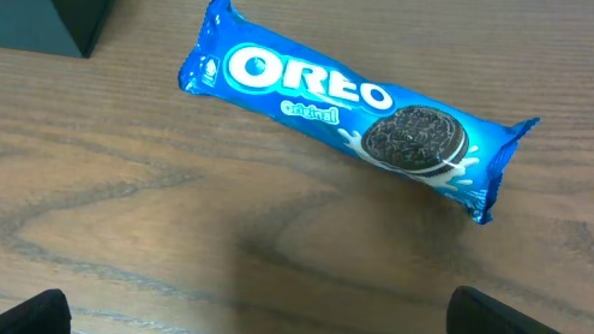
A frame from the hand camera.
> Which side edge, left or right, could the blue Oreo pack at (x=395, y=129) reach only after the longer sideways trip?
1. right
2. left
2
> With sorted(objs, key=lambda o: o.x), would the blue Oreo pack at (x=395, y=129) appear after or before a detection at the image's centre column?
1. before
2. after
2
